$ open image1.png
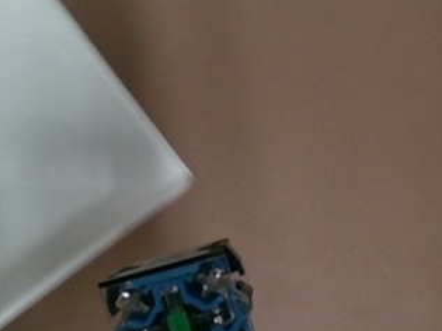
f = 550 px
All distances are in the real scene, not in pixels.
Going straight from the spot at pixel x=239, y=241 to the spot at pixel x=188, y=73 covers 5.5 inches.
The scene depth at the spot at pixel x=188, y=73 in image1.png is 17.3 inches.
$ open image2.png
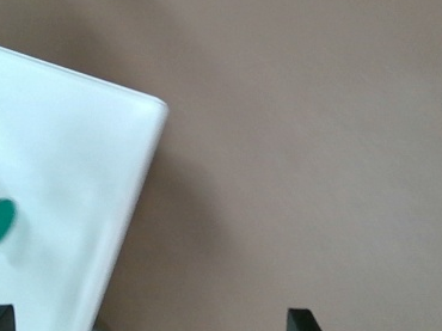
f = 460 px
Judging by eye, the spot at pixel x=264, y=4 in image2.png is 16.8 inches from the camera.
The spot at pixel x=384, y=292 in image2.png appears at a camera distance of 16.7 inches.
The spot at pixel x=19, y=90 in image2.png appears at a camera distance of 14.1 inches.
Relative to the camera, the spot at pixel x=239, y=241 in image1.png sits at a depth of 16.9 inches.
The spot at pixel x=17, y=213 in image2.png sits 14.0 inches from the camera.
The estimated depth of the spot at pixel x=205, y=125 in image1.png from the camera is 17.2 inches.
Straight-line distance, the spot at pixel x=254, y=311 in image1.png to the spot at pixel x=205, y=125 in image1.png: 6.0 inches.
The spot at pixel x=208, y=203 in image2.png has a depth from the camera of 17.0 inches.
